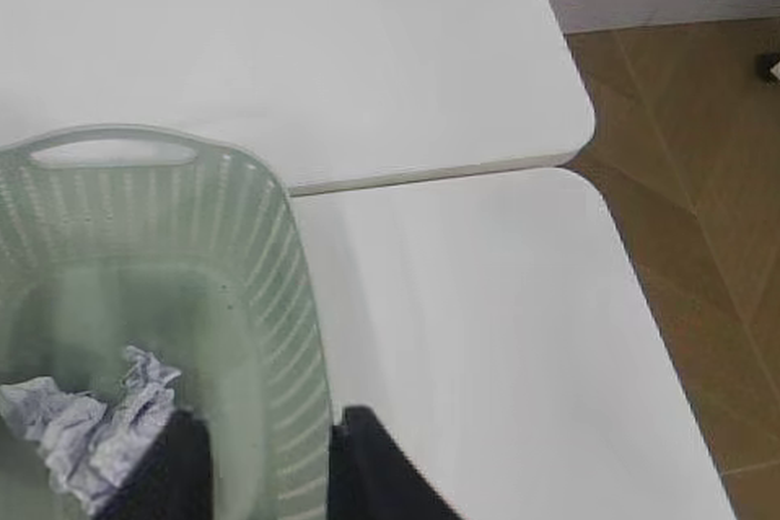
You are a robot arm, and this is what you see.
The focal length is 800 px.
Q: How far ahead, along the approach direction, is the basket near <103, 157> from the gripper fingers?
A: 23.8 centimeters.
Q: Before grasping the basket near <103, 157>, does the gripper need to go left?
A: Yes.
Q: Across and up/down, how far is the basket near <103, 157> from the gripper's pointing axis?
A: Left 6.7 centimeters and down 2.8 centimeters.
